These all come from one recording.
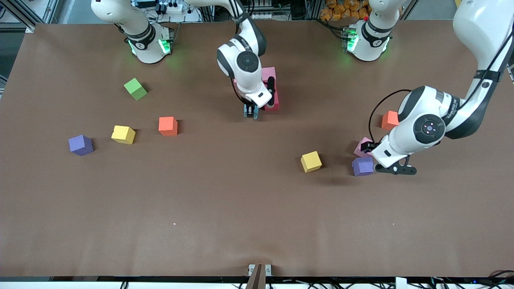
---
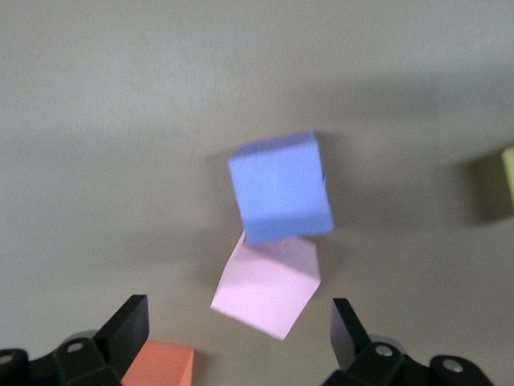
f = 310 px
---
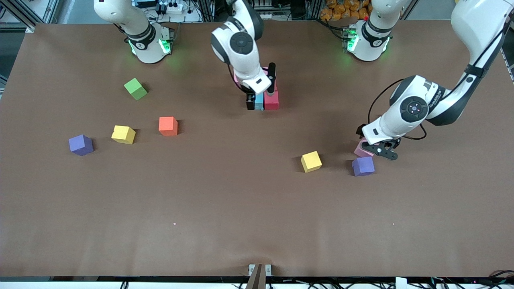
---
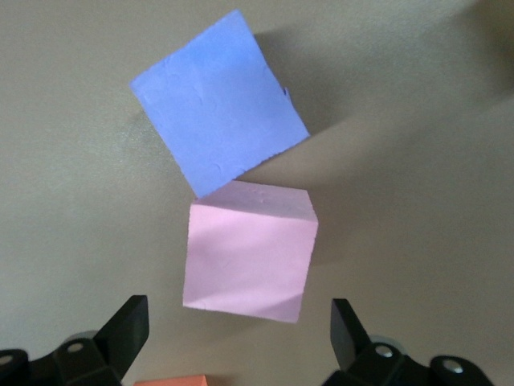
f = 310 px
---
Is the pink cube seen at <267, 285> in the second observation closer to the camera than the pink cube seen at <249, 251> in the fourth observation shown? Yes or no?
no
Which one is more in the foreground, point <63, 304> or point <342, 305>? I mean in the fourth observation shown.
point <342, 305>
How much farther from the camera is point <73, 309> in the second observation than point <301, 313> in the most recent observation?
9.1 cm
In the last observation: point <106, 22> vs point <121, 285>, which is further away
point <121, 285>
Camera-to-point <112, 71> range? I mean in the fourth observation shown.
19.3 cm
